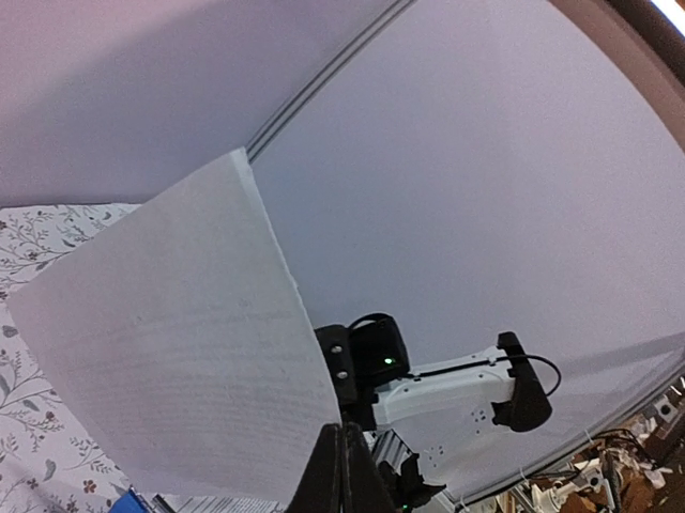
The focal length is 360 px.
Operator: Estimate how far the surface at (526,372) lies from the surface at (517,412) in the physical scene. In millimetres, please. Number only.
Robot: 64
Operator: I want to know how far the surface at (507,214) is from the camera. In millimetres, please. Number only.
Robot: 677
Operator: please estimate depth for the surface at (526,372)
In millimetres, please. Number only.
Robot: 385
Operator: What is the distance between the camera and the surface at (506,125) (millimetres)? Number only.
Robot: 658
Operator: Say the depth of the surface at (160,139). In millimetres, please. Number only.
Robot: 598
Operator: Please determine how far apart the surface at (507,214) and the surface at (549,309) are. In millimetres, please. Number only.
Robot: 217
